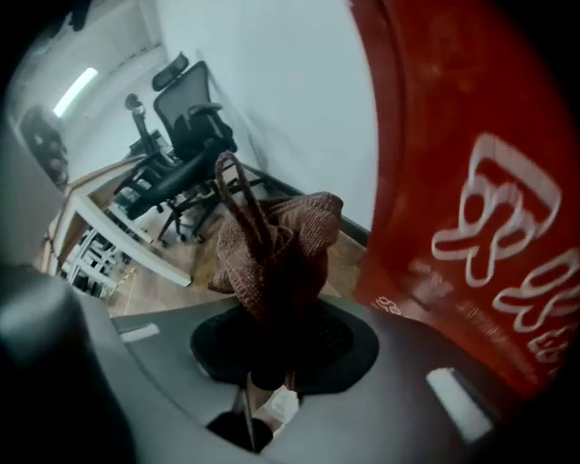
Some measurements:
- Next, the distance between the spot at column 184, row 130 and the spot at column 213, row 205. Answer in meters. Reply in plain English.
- Taking depth into account, the spot at column 184, row 130 and the spot at column 213, row 205 are 0.539 m apart.
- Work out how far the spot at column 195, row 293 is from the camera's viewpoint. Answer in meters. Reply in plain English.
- The spot at column 195, row 293 sits 0.562 m from the camera.
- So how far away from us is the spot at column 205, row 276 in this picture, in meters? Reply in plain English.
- From the lens, the spot at column 205, row 276 is about 0.605 m away.
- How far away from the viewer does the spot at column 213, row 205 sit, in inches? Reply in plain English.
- The spot at column 213, row 205 is at a depth of 31.6 in.
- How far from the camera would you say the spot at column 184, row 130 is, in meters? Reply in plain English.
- Relative to the camera, the spot at column 184, row 130 sits at a depth of 0.627 m.
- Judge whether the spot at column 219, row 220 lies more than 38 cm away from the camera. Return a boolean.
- True
